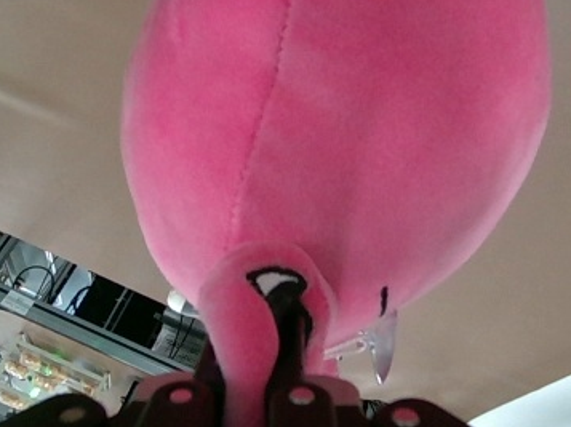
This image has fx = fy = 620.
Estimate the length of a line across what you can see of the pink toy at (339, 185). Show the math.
True size ≈ 10.7 cm
Endpoints: (144, 27), (448, 274)
Size in the image = √((448 − 144)² + (274 − 27)²) = 392 px
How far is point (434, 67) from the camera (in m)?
0.15
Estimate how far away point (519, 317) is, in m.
0.83
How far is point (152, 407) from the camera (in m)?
0.12
